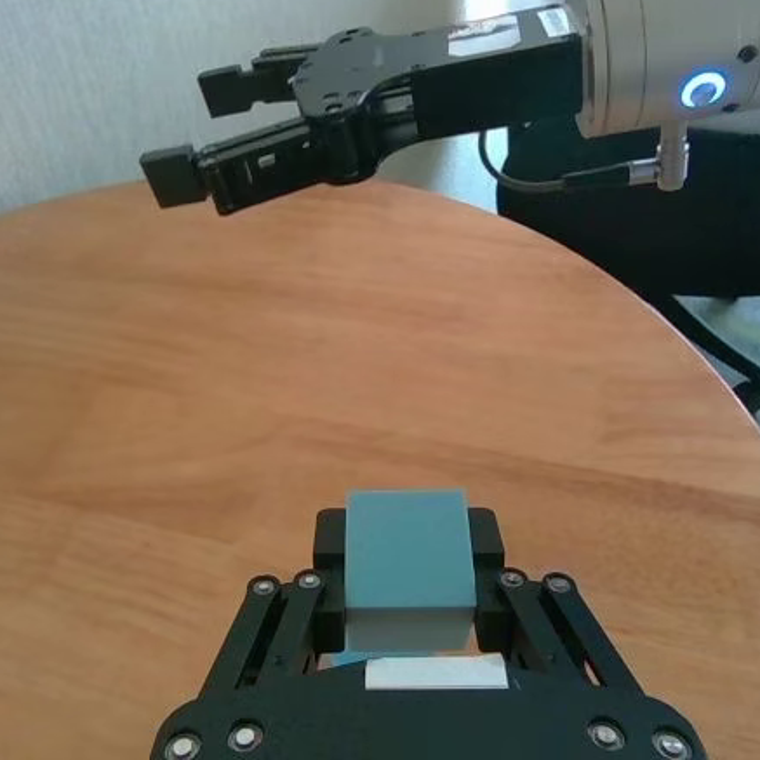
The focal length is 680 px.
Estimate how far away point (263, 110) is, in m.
0.795
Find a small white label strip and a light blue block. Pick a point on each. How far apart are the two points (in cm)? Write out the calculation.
Small white label strip: at (432, 672), depth: about 11.0 cm
Light blue block: at (409, 546), depth: about 15.5 cm
Gap in the image plane: about 0.8 cm
Depth gap = 15.5 - 11.0 = 4.5 cm
Total distance = sqrt(gap in the image plane^2 + depth gap^2) = sqrt(0.8^2 + 4.5^2) = 4.6 cm
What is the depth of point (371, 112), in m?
0.222
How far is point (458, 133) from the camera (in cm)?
23.9
